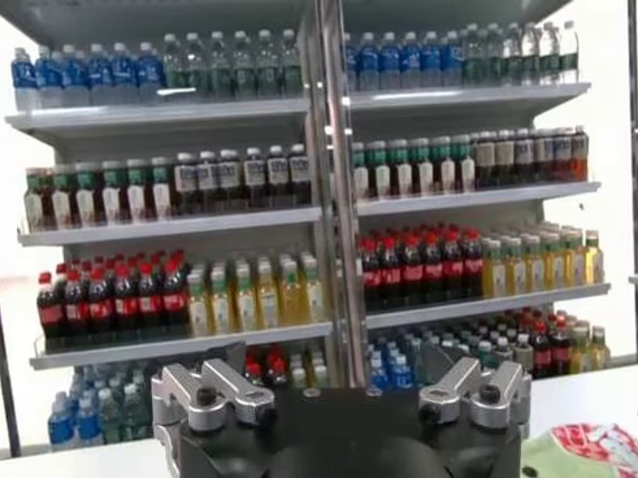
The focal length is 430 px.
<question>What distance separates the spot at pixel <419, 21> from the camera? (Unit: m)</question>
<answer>approximately 1.67 m</answer>
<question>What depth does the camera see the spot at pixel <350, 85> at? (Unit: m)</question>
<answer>approximately 1.40 m</answer>
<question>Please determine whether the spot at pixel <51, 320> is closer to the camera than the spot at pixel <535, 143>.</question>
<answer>yes</answer>
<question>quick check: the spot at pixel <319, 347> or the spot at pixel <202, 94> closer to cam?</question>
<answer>the spot at pixel <202, 94></answer>
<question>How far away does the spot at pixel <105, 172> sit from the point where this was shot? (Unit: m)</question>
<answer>approximately 1.25 m</answer>
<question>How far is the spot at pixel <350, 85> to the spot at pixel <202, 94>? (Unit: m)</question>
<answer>approximately 0.47 m</answer>
